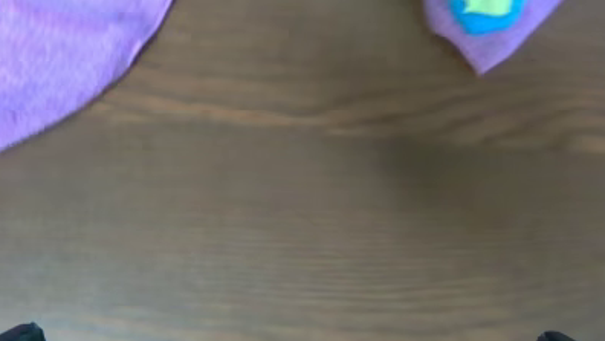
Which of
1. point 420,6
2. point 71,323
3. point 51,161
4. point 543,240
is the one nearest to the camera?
point 71,323

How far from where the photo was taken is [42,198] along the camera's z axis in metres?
0.387

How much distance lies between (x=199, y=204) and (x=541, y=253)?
11.47 inches

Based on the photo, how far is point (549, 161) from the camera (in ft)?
1.484

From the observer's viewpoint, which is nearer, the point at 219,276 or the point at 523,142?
the point at 219,276

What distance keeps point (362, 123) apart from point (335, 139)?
3.0cm

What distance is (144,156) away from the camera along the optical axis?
0.408 m

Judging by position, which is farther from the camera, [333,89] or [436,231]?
[333,89]

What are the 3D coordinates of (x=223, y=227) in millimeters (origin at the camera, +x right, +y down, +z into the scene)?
(-64, 46, 399)

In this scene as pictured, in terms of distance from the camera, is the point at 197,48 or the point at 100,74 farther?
the point at 197,48

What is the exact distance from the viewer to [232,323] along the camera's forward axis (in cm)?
37.8

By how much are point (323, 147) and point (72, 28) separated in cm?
24.2

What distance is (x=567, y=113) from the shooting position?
46.9cm

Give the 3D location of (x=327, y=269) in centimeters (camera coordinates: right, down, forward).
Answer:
(2.0, 8.0, 39.9)

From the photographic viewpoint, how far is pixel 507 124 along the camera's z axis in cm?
45.8

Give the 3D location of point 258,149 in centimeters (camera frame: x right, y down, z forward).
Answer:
(-3.7, -1.8, 42.2)

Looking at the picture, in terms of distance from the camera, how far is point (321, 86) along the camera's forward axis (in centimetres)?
44.7

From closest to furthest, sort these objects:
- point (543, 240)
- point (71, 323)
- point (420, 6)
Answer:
point (71, 323)
point (543, 240)
point (420, 6)

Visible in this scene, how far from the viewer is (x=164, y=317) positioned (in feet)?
1.222

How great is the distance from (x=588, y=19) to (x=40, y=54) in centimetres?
51.8

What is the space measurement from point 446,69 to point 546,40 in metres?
0.110

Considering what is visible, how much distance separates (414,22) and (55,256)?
37.8cm

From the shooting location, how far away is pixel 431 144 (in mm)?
443
